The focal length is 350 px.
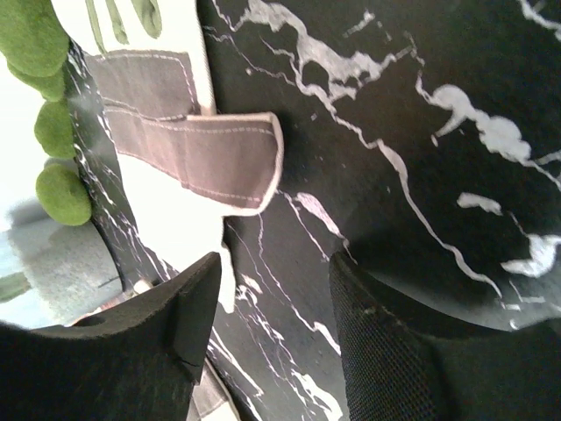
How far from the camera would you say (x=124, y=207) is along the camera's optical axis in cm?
34.5

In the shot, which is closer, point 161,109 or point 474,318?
point 474,318

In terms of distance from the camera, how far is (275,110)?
0.467ft

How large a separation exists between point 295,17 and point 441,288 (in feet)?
0.352

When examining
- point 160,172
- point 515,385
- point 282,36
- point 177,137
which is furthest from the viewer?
point 160,172

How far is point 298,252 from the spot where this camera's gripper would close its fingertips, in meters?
0.023

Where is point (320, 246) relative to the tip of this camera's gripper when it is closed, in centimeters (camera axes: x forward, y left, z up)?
(0.7, -2.0, 0.5)

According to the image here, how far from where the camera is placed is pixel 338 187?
0.135 m

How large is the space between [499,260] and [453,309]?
27 mm

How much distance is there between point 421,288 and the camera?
12.5cm

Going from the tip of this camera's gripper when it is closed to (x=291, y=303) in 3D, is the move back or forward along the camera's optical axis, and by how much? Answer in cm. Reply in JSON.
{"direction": "forward", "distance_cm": 4.3}

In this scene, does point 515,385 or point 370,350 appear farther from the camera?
point 370,350

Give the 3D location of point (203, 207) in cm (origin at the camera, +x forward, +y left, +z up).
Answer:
(19.0, 4.3, 0.4)

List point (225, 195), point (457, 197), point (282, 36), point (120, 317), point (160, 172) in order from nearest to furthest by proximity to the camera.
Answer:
1. point (120, 317)
2. point (457, 197)
3. point (282, 36)
4. point (225, 195)
5. point (160, 172)

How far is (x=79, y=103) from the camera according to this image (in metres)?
0.321

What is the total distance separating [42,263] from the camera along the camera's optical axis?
42.2cm

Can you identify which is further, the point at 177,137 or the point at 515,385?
the point at 177,137

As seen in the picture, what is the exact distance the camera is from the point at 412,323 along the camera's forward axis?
0.241 feet

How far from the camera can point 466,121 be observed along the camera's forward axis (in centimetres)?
9.3

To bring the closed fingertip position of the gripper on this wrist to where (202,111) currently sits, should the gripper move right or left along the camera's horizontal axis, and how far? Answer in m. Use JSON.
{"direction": "left", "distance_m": 0.036}

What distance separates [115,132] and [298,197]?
17.9cm

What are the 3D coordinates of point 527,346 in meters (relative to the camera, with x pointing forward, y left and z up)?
(0.038, -0.028, -0.015)

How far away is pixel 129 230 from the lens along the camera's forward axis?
1.198 ft

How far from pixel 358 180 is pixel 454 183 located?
3.4 centimetres

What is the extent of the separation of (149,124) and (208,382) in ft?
0.860

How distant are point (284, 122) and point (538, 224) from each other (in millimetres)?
93

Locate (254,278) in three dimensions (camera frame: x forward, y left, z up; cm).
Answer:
(21.1, 1.6, -3.9)
